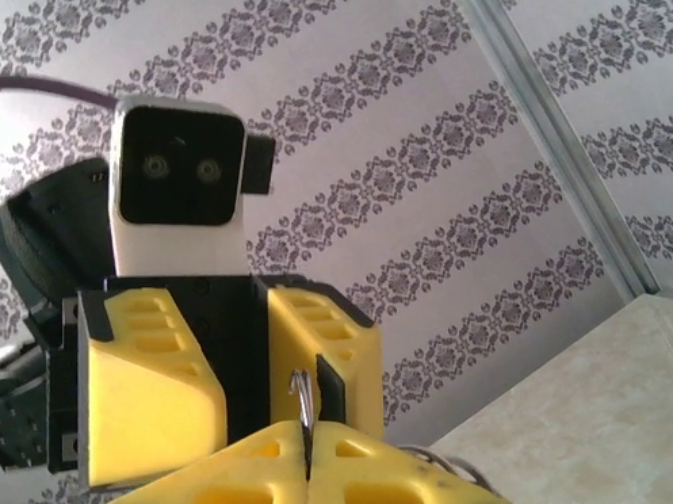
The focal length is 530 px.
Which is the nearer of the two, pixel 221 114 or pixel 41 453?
pixel 221 114

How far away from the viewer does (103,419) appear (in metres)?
0.119

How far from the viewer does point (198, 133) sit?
178 millimetres

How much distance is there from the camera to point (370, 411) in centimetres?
13.9

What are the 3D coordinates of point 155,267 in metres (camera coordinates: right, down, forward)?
(-0.065, 0.006, 0.187)

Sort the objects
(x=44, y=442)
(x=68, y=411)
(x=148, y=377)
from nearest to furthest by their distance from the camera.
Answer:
(x=148, y=377) < (x=68, y=411) < (x=44, y=442)

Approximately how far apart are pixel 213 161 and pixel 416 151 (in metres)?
0.608

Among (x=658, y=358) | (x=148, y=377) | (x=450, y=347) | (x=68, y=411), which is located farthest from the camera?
(x=450, y=347)

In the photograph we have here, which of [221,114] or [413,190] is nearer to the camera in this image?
[221,114]

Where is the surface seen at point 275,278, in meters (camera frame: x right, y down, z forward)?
(-0.022, 0.009, 0.191)

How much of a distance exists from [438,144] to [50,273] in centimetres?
61.8

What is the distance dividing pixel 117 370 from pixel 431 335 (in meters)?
0.700

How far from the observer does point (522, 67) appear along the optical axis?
2.477 ft

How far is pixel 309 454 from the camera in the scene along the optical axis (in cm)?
7.8

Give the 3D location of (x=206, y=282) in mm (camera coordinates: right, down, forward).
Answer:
(-46, 11, 188)

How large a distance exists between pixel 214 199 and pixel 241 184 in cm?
1.2

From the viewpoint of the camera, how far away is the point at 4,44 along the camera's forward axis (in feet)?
2.152

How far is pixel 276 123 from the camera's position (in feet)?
2.376

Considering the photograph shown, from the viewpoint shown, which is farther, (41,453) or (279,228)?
(279,228)

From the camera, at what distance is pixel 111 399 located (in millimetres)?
118

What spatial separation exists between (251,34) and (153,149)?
59.7cm

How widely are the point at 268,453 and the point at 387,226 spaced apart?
0.690 m

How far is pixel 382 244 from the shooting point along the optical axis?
2.504 ft
